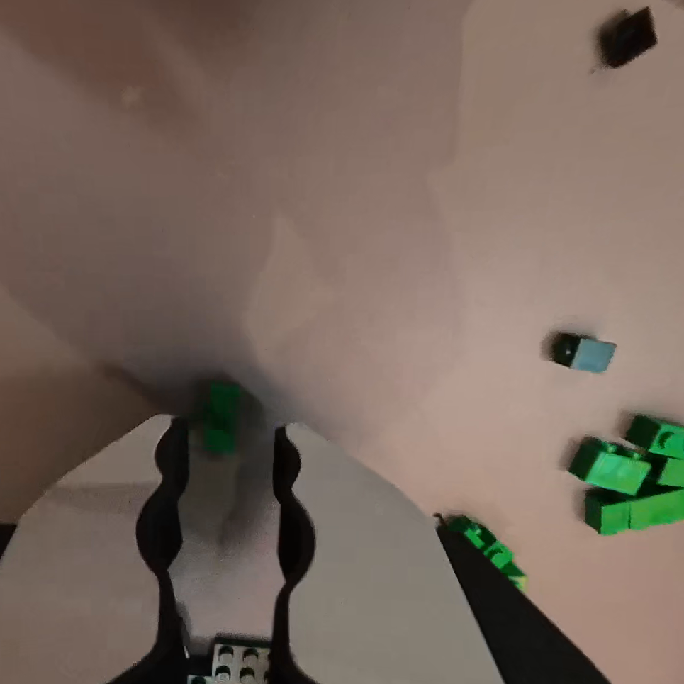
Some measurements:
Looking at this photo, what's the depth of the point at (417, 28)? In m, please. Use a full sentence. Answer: From where the picture was taken, the point at (417, 28) is about 0.150 m away.
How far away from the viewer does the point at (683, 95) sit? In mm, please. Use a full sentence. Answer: The range from the camera to the point at (683, 95) is 165 mm.
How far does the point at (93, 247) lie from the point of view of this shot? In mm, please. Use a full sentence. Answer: Measured from the camera, the point at (93, 247) is 140 mm away.
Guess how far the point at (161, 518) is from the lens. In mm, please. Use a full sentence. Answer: In camera coordinates, the point at (161, 518) has a depth of 90 mm.
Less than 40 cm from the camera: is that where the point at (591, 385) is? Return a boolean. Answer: True
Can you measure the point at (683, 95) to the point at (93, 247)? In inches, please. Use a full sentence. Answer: The Euclidean distance from the point at (683, 95) to the point at (93, 247) measures 5.6 in.
